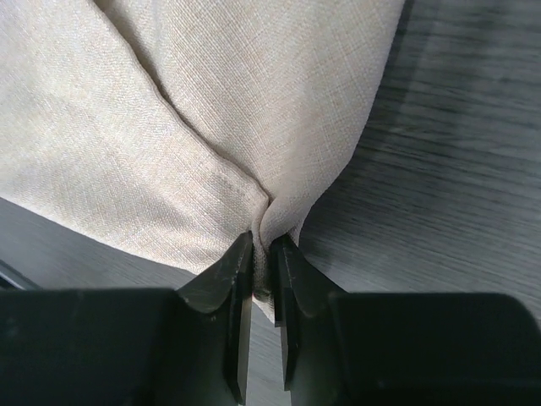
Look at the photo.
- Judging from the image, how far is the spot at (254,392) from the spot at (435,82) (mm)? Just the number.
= 236
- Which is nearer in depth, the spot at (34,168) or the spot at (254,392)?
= spot at (34,168)
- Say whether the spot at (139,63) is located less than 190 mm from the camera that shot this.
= yes
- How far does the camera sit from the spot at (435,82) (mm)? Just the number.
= 92
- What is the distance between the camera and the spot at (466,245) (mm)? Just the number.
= 109
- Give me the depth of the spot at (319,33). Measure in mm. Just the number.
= 97
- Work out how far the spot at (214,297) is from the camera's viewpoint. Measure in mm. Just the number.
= 77
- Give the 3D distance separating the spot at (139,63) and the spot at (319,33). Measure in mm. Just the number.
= 82
